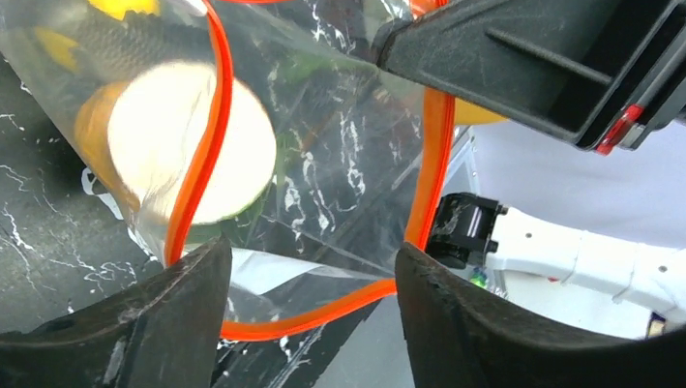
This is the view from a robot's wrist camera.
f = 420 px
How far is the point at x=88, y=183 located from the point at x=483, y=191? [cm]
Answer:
About 70.4 cm.
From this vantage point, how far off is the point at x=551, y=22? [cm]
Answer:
Around 14.6 cm.
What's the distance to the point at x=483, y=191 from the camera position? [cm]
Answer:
Somewhere near 82.6 cm.
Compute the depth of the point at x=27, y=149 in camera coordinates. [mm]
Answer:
Roughly 255 mm.
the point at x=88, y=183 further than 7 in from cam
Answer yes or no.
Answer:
yes
